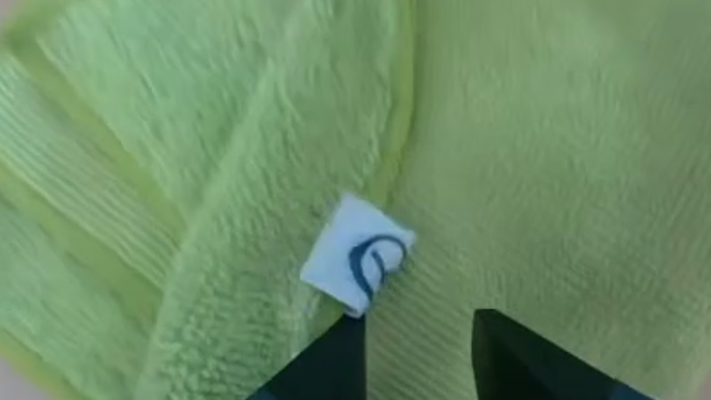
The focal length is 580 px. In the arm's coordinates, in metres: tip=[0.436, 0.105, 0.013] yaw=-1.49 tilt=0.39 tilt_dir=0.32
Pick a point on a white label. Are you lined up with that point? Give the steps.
White label: pixel (361, 259)
Going straight down, the gripper lands at: (416, 328)
Gap right in the picture ≈ -0.011 m
Gap up in the picture ≈ 0.015 m
Picture right, in the arm's axes = (cos(yaw), sin(yaw)) = (cos(-1.49), sin(-1.49)) = (0.081, -0.997)
Picture up, in the arm's axes = (-sin(yaw), cos(yaw)) = (0.997, 0.081)
Move = gap right × picture right + gap up × picture up = -0.011 × (0.081, -0.997) + 0.015 × (0.997, 0.081) = (0.014, 0.012) m
Goal = tip + move = (0.436, 0.105) + (0.014, 0.012) = (0.450, 0.117) m
Length of the move = √(0.014² + 0.012²) = 0.018 m
Lined up (within 0.02 m)? 0.018 < 0.02, so yes
